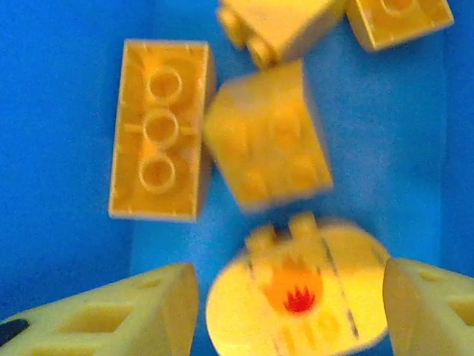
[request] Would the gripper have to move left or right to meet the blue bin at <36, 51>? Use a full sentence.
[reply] The lateral correction needed for the blue bin at <36, 51> is to the left.
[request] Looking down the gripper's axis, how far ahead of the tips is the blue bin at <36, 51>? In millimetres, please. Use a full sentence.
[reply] The forward distance from the fingertips along the gripper's axis to the blue bin at <36, 51> is 30 millimetres.
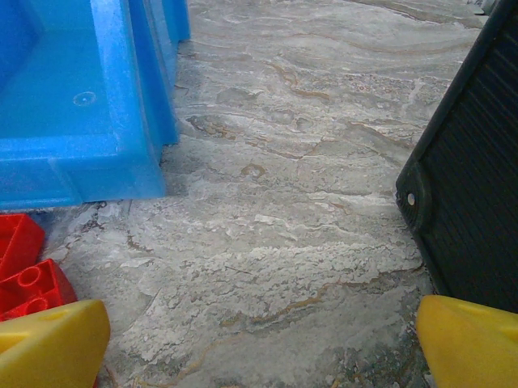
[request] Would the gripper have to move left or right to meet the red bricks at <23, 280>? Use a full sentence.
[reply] The lateral correction needed for the red bricks at <23, 280> is to the left.
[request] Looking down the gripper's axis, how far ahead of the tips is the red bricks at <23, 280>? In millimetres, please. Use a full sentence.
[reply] The forward distance from the fingertips along the gripper's axis to the red bricks at <23, 280> is 38 millimetres.
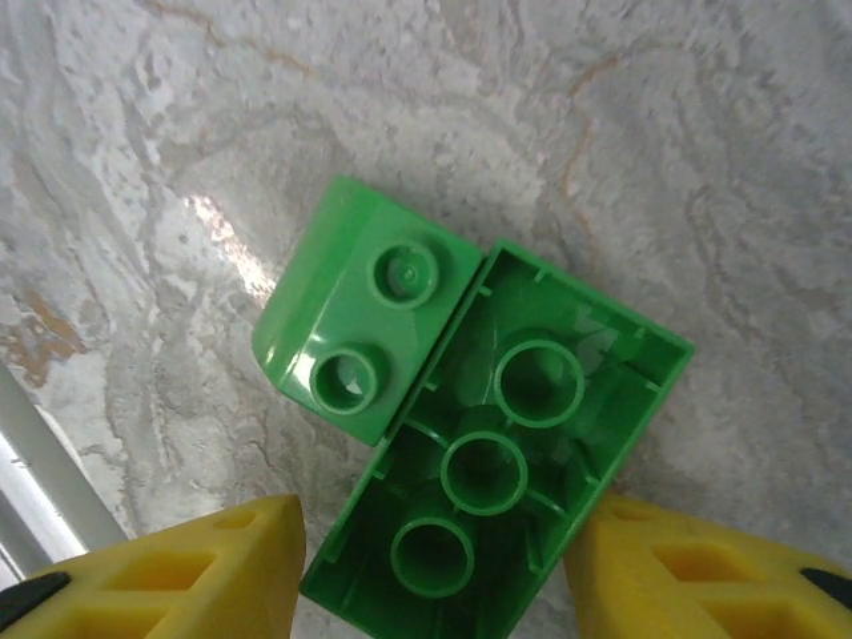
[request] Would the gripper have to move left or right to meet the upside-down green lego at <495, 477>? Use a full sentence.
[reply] The lateral correction needed for the upside-down green lego at <495, 477> is to the right.
